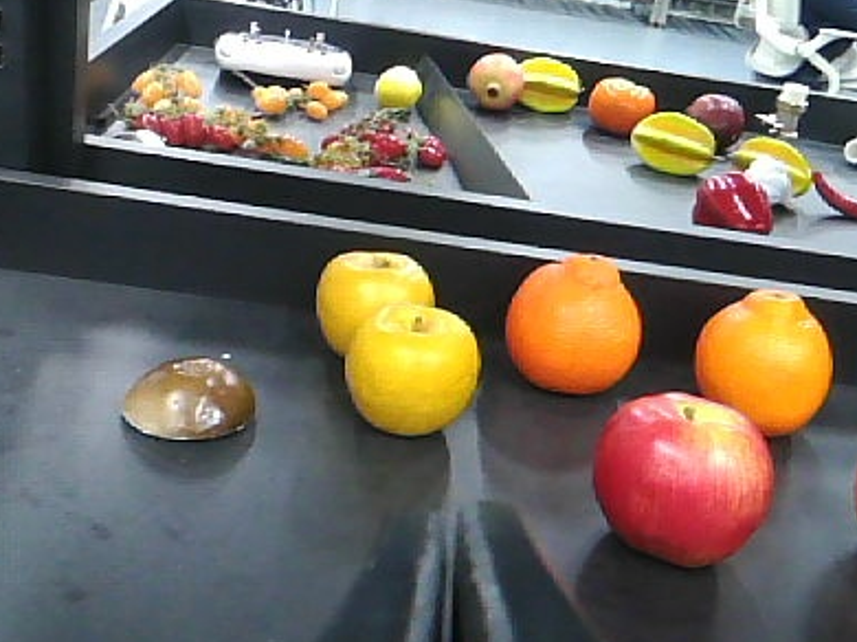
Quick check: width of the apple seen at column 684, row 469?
9.3 cm
